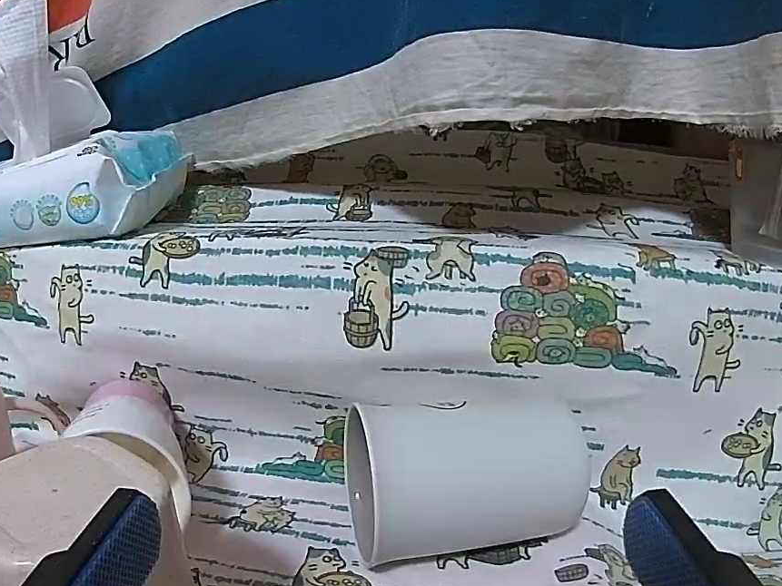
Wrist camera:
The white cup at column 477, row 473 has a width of 71mm.
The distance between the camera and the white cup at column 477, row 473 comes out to 241mm.
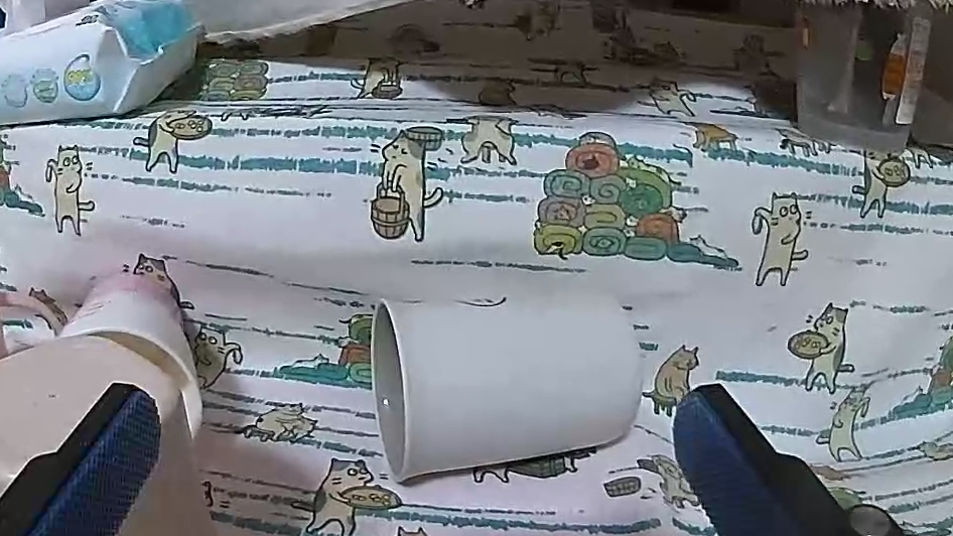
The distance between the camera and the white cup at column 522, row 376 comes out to 242mm.
